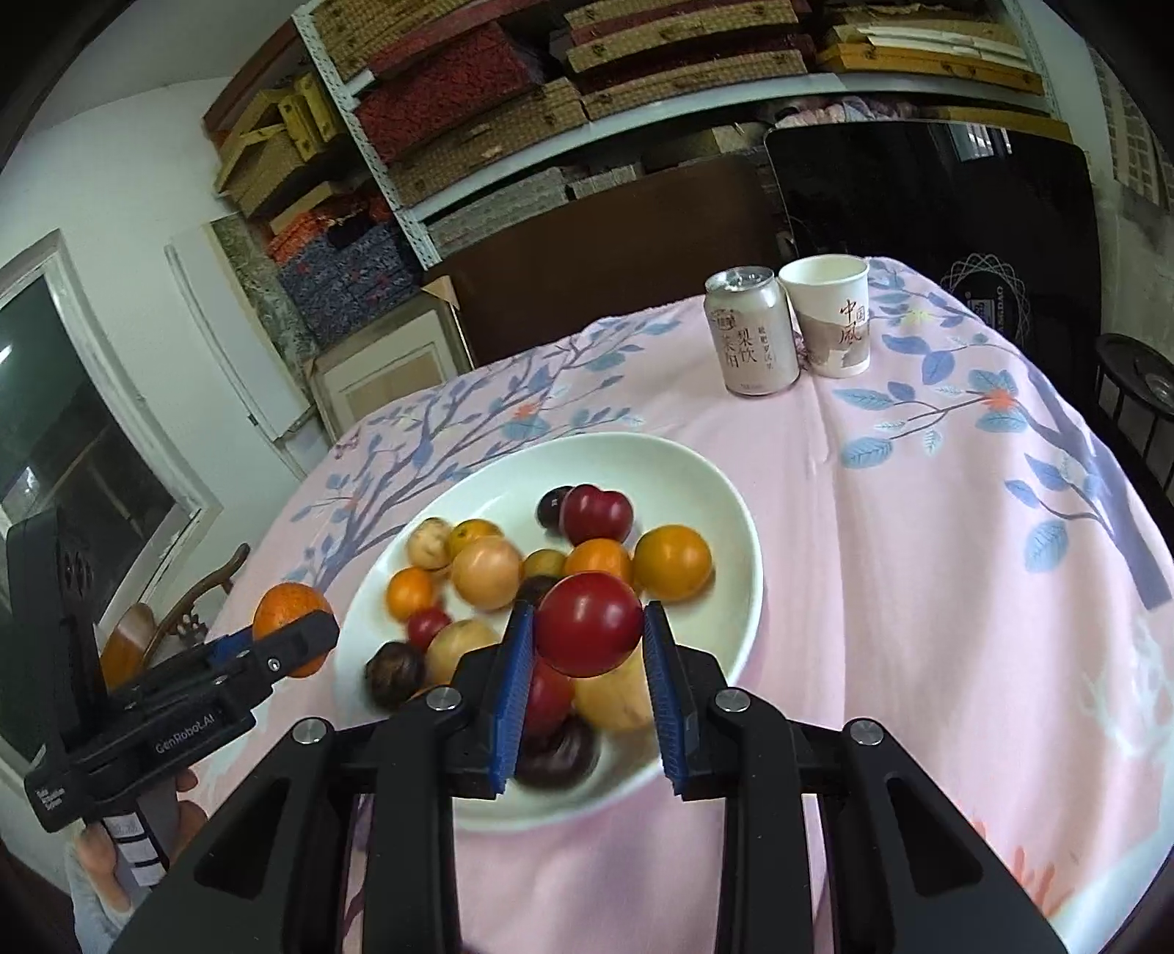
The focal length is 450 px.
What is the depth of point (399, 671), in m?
0.215
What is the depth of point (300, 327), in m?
1.312
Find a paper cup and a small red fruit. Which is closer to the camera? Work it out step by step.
Paper cup: pixel (827, 315), depth ≈ 27.4 cm
Small red fruit: pixel (588, 624), depth ≈ 11.5 cm
Compare the depths: 11.5 < 27.4
Closer to the camera: small red fruit
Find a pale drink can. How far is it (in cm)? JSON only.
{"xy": [750, 330], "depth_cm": 29.3}
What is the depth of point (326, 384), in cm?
129.4
